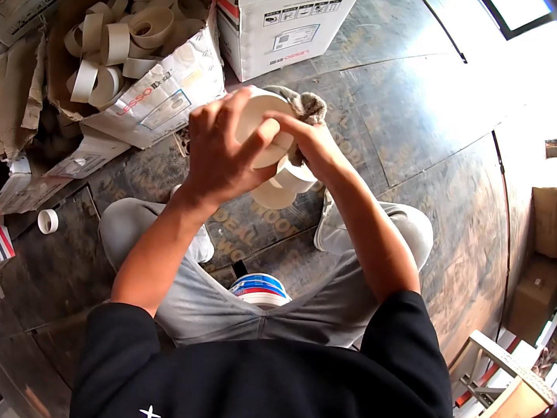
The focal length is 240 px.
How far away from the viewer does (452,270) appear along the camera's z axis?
36.67 inches

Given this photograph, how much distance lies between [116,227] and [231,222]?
50.5 cm

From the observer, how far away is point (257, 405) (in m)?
0.184

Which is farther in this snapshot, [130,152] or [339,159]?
[130,152]

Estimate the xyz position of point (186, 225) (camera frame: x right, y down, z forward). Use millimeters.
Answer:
(-121, 22, 301)

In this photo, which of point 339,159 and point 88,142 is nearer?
point 339,159

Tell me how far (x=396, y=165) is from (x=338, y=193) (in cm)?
67.2

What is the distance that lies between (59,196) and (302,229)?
1.015 m

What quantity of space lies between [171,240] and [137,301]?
0.360 ft

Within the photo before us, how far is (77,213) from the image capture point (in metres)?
0.719

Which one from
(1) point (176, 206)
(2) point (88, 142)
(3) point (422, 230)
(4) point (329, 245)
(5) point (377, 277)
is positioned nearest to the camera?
(1) point (176, 206)

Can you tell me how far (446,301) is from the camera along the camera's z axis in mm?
936

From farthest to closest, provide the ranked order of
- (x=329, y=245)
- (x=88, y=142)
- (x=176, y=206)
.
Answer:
(x=329, y=245)
(x=88, y=142)
(x=176, y=206)

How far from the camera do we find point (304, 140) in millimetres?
289

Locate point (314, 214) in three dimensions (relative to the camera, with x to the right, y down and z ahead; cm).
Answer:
(12.5, 1.8, 83.8)

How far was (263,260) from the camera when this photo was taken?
831mm

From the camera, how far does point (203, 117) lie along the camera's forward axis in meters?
0.250

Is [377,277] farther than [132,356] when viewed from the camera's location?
Yes

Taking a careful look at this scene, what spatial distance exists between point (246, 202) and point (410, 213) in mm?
542

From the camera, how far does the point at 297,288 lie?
2.816 feet

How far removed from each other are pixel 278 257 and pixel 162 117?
0.592 m

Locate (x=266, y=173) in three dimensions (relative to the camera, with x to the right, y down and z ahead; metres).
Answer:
(-0.016, -0.050, 0.340)

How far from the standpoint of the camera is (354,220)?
336mm
